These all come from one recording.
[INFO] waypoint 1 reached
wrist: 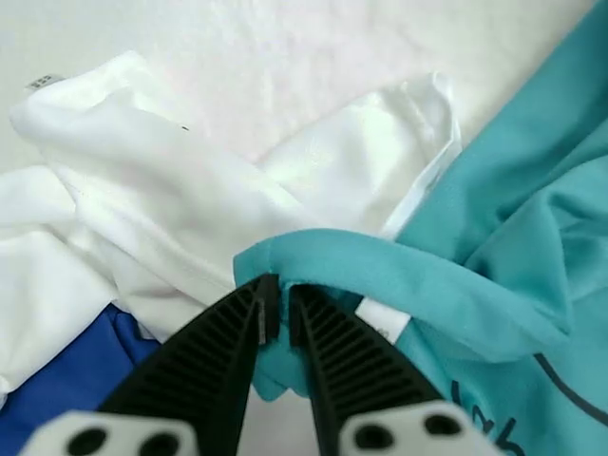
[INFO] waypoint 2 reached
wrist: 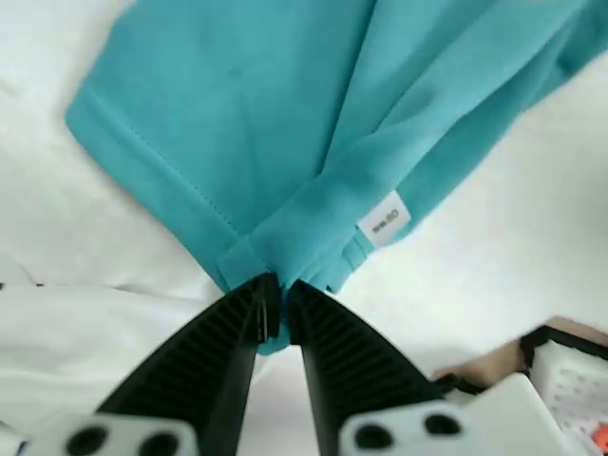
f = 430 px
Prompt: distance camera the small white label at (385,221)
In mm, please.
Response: 176 millimetres

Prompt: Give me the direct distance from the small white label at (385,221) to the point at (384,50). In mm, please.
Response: 65 millimetres

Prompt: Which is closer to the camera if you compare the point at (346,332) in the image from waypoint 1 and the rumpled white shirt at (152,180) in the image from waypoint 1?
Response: the point at (346,332) in the image from waypoint 1

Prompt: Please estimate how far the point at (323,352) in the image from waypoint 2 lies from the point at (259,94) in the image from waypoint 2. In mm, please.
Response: 106 millimetres

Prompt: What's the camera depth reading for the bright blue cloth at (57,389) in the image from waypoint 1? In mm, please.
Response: 191 millimetres

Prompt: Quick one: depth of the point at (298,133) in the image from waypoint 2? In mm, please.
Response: 170 millimetres

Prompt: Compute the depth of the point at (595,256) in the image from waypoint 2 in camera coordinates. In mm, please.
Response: 203 millimetres

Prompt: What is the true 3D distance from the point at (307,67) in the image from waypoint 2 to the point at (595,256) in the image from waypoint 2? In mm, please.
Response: 160 millimetres

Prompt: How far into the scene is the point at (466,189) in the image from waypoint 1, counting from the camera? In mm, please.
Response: 147 millimetres

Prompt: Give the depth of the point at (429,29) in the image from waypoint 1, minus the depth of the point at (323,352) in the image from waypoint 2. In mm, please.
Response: 61 millimetres

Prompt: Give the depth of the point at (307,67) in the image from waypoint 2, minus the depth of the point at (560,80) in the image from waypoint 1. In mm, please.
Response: 22 millimetres

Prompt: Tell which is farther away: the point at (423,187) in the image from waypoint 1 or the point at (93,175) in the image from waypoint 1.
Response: the point at (93,175) in the image from waypoint 1

